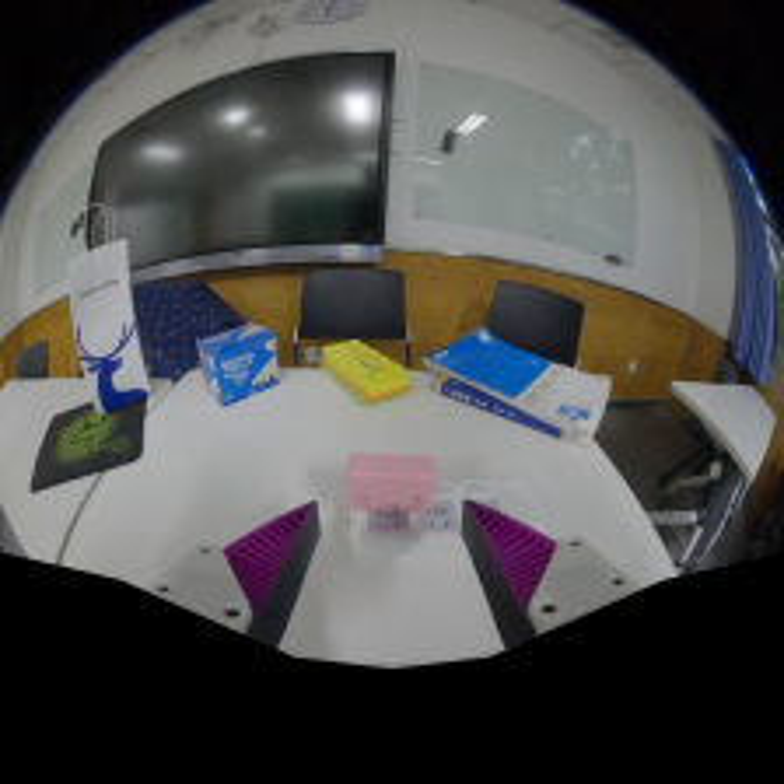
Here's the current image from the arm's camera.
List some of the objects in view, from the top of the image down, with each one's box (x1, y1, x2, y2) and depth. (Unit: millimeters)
- black chair: [294, 270, 410, 368]; 1205 mm
- black chair: [486, 280, 584, 368]; 1226 mm
- black chair: [133, 280, 245, 382]; 945 mm
- blue and white box: [196, 322, 280, 406]; 414 mm
- blue book: [424, 329, 550, 399]; 555 mm
- yellow sponge pack: [322, 340, 410, 402]; 473 mm
- blue book: [434, 378, 560, 438]; 480 mm
- pink box: [346, 455, 438, 511]; 219 mm
- white power strip: [346, 480, 542, 536]; 271 mm

